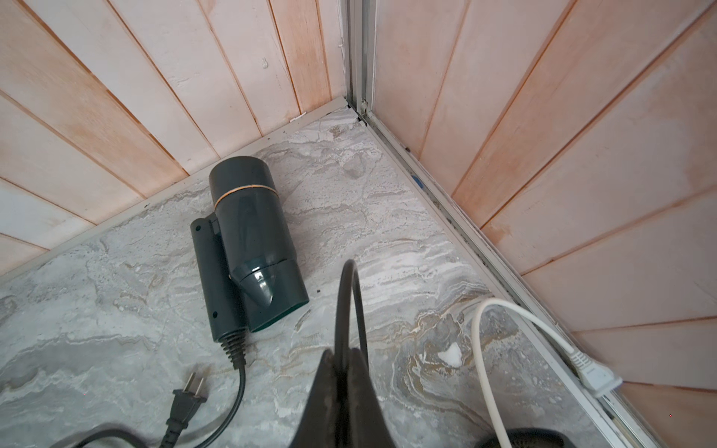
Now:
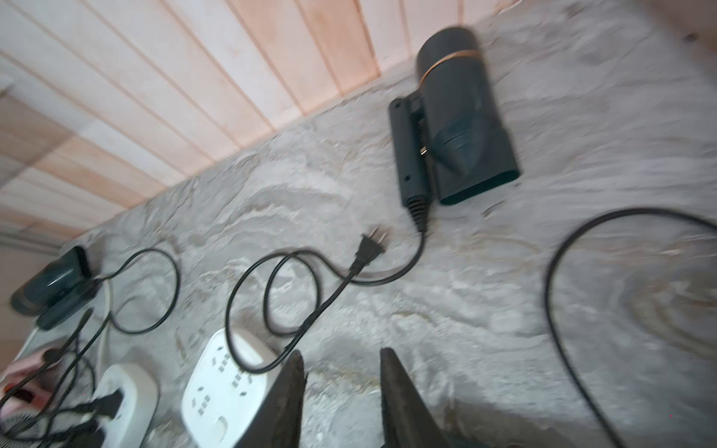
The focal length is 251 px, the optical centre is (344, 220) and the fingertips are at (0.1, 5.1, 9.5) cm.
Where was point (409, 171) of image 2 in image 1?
[217, 304]
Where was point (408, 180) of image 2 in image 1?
[216, 316]
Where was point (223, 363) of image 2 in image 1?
out of view
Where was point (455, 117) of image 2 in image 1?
[249, 256]
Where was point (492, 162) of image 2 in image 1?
[283, 297]
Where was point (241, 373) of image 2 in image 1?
out of view
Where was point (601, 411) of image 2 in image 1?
out of view
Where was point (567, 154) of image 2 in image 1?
[348, 256]
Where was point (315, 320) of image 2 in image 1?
out of view
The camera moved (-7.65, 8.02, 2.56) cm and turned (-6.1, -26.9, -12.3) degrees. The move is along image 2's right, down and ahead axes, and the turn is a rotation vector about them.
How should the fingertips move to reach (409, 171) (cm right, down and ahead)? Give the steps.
Same point in image 1: (217, 304)
Lens distortion: small, but non-square pixels can throw off triangulation
Depth by eye ~ 25.6 cm
Right of the camera ~ 6.7 cm
Down from the camera ~ -4.7 cm
From the fingertips = (right, down, depth) - fingertips = (6.7, -4.7, 25.6) - (0.1, 5.1, 9.5) = (6.6, -9.8, 16.1) cm
Between the fingers? no
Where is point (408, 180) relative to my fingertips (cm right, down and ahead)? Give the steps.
Same point in image 1: (216, 316)
Lens distortion: small, but non-square pixels can throw off triangulation
Depth by eye ~ 25.5 cm
Right of the camera ~ 6.6 cm
Down from the camera ~ -3.9 cm
From the fingertips = (right, down, depth) - fingertips = (6.6, -3.9, 25.5) - (0.1, 5.1, 9.5) = (6.5, -9.0, 16.0) cm
Between the fingers? no
